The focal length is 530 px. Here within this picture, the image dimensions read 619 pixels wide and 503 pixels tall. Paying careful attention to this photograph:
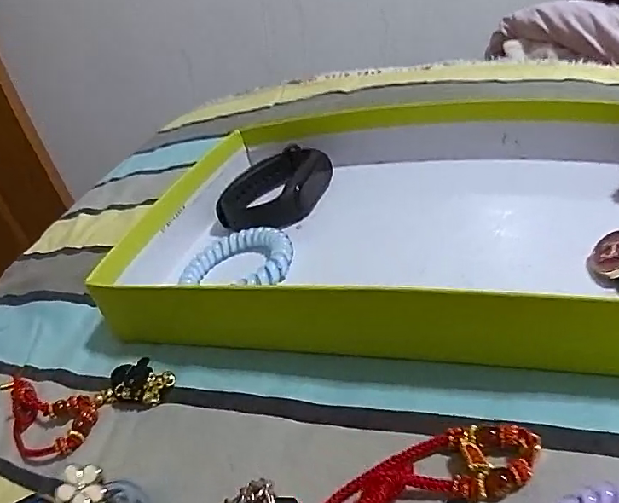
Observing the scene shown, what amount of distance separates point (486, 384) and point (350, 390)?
44 mm

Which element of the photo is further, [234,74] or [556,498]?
[234,74]

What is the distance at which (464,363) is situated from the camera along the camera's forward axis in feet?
0.525

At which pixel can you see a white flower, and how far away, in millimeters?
(82,497), 138 millimeters

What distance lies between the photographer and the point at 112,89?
1.277 metres

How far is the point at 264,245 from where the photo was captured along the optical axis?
24.3 cm

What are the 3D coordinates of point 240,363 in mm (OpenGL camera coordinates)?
(-26, -41, -192)

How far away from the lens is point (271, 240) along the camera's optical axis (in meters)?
0.241

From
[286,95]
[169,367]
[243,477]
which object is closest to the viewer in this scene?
[243,477]

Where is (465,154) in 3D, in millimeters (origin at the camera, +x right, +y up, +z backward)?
(81, 54, -270)

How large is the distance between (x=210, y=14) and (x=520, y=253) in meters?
1.214

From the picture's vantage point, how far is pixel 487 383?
5.97 inches

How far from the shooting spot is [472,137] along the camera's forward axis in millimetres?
266

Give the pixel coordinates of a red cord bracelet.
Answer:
(421, 481)

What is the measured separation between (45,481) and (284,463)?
10.4 cm

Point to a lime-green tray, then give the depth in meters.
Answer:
(456, 326), 0.149 meters

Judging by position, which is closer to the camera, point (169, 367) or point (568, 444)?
point (568, 444)

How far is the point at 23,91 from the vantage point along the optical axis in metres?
1.239

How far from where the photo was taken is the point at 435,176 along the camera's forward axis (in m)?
0.264

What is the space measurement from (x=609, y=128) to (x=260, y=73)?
3.843 ft

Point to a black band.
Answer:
(274, 190)
